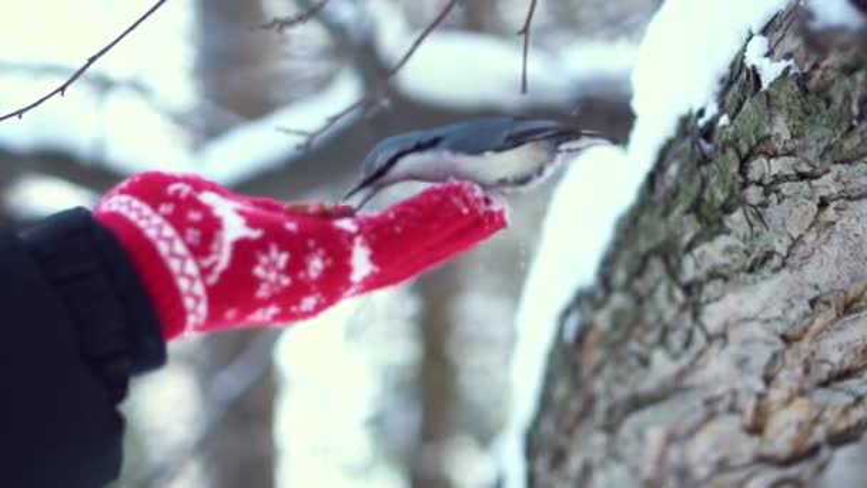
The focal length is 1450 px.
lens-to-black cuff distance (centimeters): 76
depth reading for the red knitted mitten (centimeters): 82
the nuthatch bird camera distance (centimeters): 83
